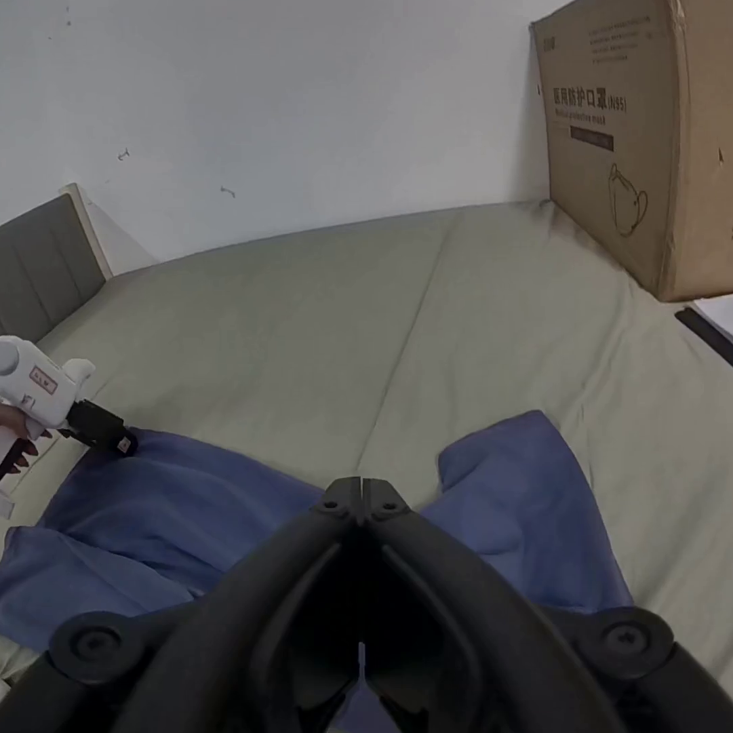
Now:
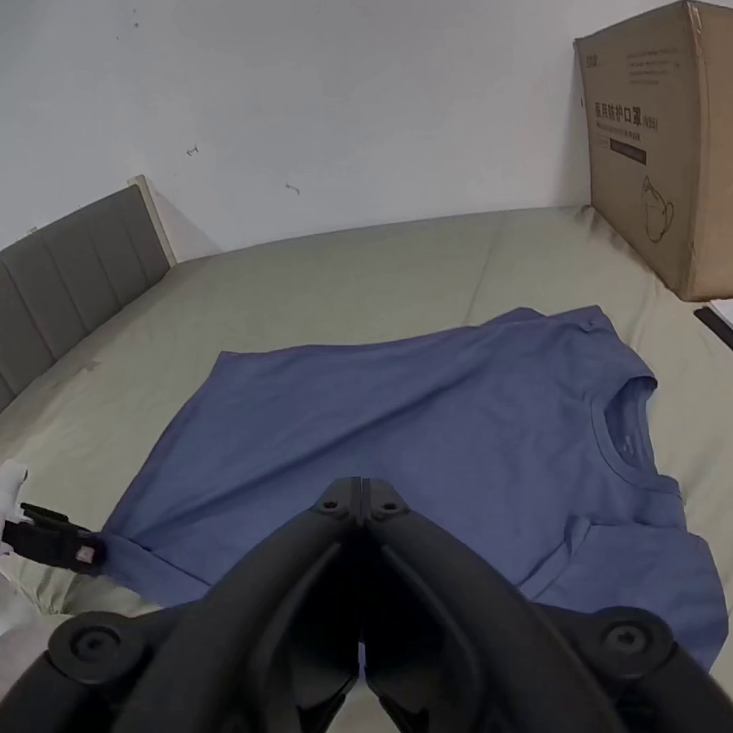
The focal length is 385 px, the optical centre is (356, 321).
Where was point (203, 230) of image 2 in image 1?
[138, 240]
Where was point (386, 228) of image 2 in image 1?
[328, 231]
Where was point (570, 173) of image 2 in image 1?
[527, 166]
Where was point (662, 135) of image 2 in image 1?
[632, 117]
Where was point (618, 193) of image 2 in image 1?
[580, 185]
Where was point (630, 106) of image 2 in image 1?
[594, 88]
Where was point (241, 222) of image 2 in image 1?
[176, 230]
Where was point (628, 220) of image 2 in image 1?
[593, 212]
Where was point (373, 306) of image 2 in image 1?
[306, 320]
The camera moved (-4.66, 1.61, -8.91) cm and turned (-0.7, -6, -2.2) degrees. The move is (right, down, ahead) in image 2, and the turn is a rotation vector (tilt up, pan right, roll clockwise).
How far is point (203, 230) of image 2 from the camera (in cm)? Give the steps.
Match in image 1: (138, 240)
Lens distortion: too large to triangulate
Depth ~ 135.0 cm
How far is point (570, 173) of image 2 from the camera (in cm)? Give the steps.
Match in image 1: (527, 166)
Lens distortion: too large to triangulate
Depth ~ 98.0 cm
